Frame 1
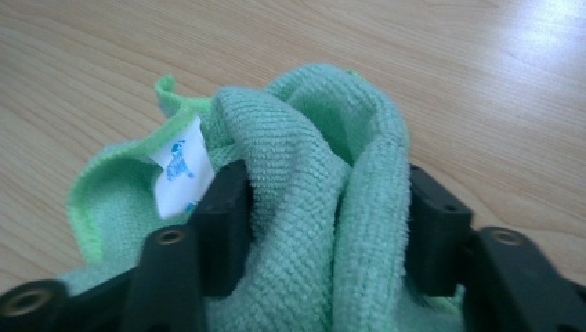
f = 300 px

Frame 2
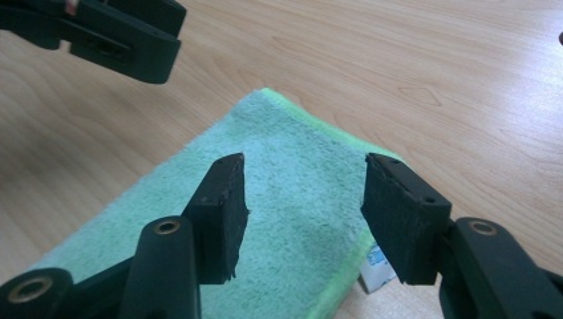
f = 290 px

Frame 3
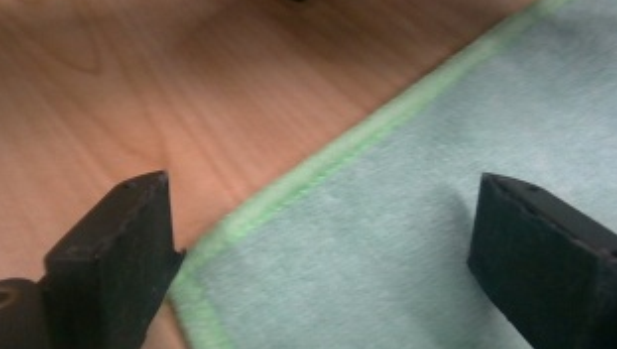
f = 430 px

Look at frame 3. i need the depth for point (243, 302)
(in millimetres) 100 millimetres
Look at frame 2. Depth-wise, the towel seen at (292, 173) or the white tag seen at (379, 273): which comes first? the white tag
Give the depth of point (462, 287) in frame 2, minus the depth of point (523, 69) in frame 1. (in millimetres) -102 millimetres
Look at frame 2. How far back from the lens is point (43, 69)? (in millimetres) 266 millimetres
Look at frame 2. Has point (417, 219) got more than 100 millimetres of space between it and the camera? nope
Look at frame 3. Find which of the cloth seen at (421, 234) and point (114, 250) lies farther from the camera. the cloth seen at (421, 234)
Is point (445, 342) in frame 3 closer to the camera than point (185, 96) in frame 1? yep
